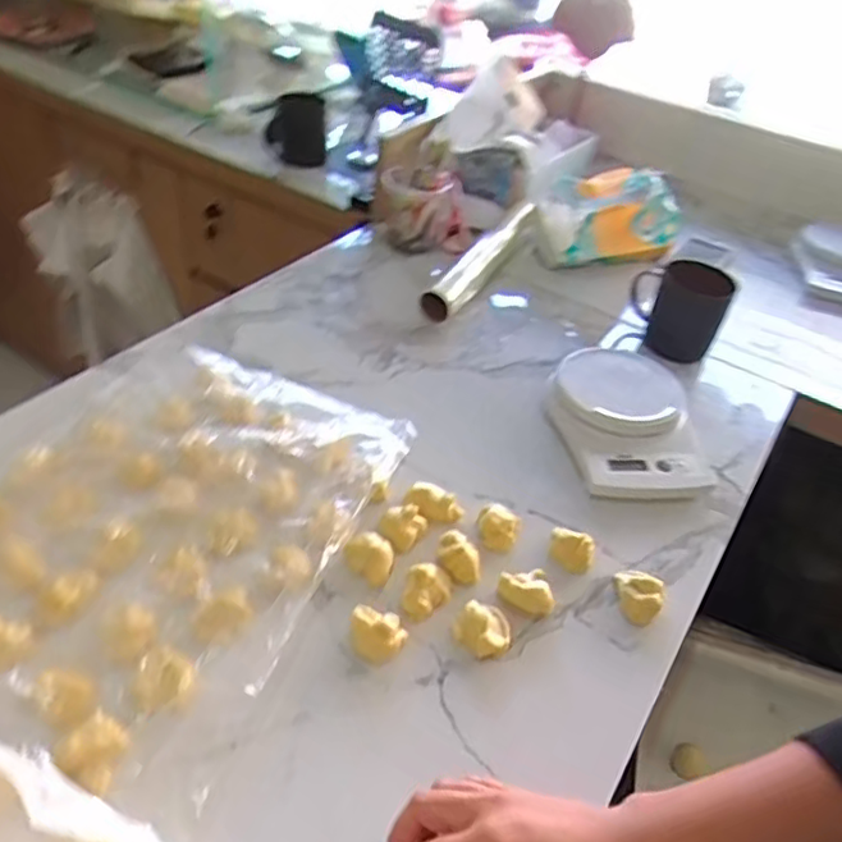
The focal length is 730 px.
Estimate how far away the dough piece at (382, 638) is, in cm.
52.4
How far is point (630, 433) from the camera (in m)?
0.705
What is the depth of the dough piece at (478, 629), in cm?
53.8
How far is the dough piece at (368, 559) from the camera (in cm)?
57.9
